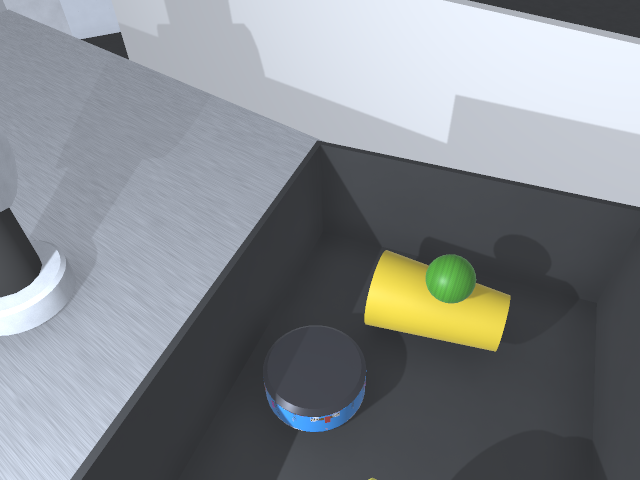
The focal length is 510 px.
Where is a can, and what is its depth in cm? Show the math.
Pixel: (314, 378)
Edge pixels: (314, 325), (314, 431)
Apparent span = 431 - 325 = 106 px
Actual span ≈ 8.7 cm
Depth = focal length × actual span / apparent span = 510 × 8.7 / 106 = 41.9 cm
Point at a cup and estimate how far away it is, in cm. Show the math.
Pixel: (429, 315)
Edge pixels: (370, 285), (505, 319)
Apparent span = √((505 - 370)² + (319 - 285)²) = 139 px
Actual span ≈ 11.3 cm
Depth = focal length × actual span / apparent span = 510 × 11.3 / 139 = 41.5 cm
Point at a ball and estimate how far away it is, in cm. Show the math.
Pixel: (450, 278)
Edge pixels: (433, 261), (467, 296)
Apparent span = √((467 - 433)² + (296 - 261)²) = 49 px
Actual span ≈ 3.8 cm
Depth = focal length × actual span / apparent span = 510 × 3.8 / 49 = 39.6 cm
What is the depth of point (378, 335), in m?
0.475
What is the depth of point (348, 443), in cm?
40.2
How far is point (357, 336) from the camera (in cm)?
47.5
